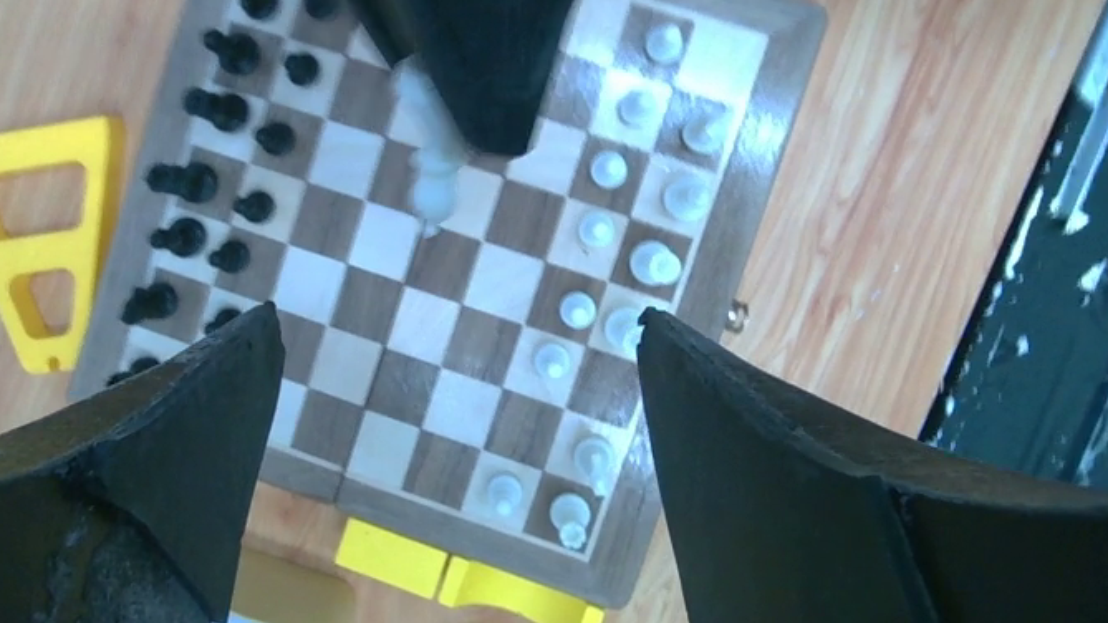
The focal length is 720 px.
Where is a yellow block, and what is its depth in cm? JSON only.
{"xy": [378, 554], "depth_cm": 33.8}
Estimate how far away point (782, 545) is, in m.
0.084
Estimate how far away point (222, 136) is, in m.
0.340
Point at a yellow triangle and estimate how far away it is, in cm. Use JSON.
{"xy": [85, 141], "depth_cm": 35.7}
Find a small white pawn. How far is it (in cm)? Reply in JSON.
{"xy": [568, 512], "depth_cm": 32.3}
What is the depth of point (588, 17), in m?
0.323
